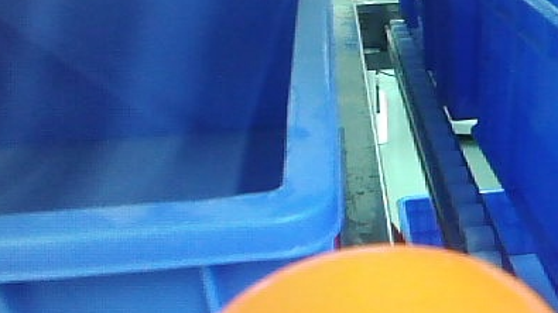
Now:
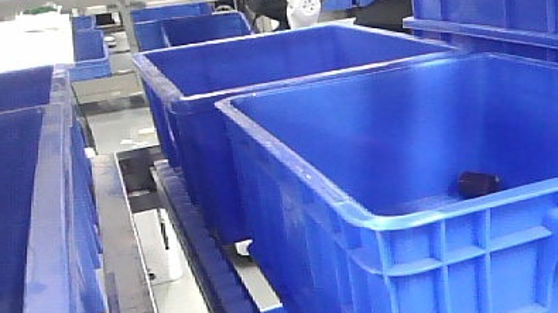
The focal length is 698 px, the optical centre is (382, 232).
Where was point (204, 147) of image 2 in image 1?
[461, 7]
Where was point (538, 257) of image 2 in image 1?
out of view
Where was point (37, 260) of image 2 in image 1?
[299, 107]
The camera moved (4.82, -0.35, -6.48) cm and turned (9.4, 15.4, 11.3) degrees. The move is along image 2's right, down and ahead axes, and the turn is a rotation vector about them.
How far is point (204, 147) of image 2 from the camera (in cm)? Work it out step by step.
Same point in image 1: (461, 7)
Lens distortion: small
With the camera's turn undone = (461, 7) rotated by (-9.4, -15.4, -11.3) degrees = (240, 134)
Disparity in x = 240 - 204 = 36 px
Pixels from centre = 240 - 382 = -142 px
Depth = (focal length · move right - pixels from centre · move ahead) / disparity = (698 · 4.82 - (-142) · (-6.48)) / 36 = (3364.36 - 920.16) / 36 = 2444.2 / 36 = 67.9 cm
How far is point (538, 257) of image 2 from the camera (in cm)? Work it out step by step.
Same point in image 1: out of view, so can't triangulate
Estimated depth ≈ 39.1 cm
